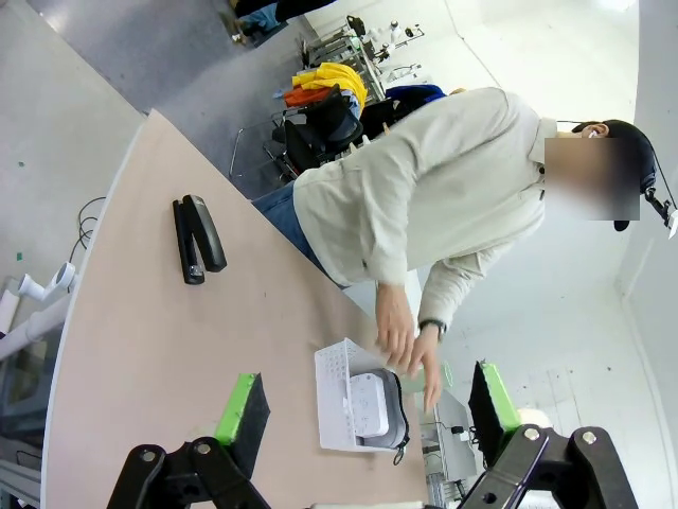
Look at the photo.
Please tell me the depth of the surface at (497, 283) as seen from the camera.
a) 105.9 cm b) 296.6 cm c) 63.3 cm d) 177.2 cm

b) 296.6 cm

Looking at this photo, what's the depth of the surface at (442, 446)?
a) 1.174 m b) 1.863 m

b) 1.863 m

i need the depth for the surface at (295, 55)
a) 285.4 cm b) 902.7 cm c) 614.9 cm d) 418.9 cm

d) 418.9 cm

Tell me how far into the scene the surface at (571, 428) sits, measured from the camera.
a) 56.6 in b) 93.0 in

b) 93.0 in

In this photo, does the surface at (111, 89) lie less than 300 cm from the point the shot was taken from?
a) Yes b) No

a) Yes

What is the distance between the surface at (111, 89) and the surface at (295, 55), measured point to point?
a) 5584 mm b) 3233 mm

b) 3233 mm

